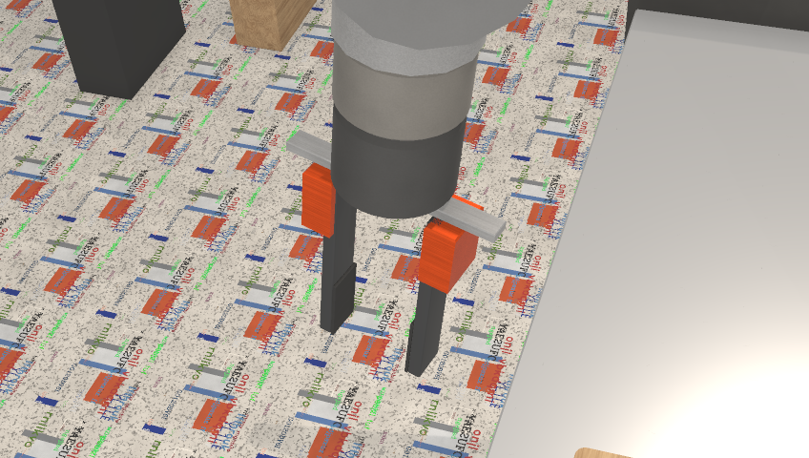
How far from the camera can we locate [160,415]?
209.0 centimetres

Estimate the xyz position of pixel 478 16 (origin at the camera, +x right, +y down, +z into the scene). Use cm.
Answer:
(3.0, -8.5, 45.5)

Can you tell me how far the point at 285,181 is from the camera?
254.1 cm

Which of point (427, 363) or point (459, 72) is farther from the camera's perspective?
point (427, 363)

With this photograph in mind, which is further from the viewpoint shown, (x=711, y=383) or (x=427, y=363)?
(x=711, y=383)

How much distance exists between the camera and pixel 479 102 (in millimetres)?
2709

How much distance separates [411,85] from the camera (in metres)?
0.50

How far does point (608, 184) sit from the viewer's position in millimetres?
1123

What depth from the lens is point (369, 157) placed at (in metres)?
0.53

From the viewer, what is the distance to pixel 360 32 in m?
0.49

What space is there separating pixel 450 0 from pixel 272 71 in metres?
2.44

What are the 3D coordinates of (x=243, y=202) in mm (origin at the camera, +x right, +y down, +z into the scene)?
(-353, -58, 2498)

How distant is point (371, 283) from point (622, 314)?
4.349 ft

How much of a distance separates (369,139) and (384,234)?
1876mm

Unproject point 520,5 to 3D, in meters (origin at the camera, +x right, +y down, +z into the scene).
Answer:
(0.046, -0.089, 0.454)

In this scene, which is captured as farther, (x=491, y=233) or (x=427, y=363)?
(x=427, y=363)

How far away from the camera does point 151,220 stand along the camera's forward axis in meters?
2.47

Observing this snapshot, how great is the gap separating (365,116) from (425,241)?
86mm

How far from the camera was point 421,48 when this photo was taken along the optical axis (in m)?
0.46

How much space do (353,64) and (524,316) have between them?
174.9cm

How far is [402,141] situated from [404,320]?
1714 millimetres

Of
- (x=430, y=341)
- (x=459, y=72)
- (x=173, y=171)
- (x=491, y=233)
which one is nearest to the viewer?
(x=459, y=72)

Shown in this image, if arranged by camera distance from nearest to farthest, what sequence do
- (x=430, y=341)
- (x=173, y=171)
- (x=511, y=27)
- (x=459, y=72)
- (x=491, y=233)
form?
(x=459, y=72) < (x=491, y=233) < (x=430, y=341) < (x=173, y=171) < (x=511, y=27)
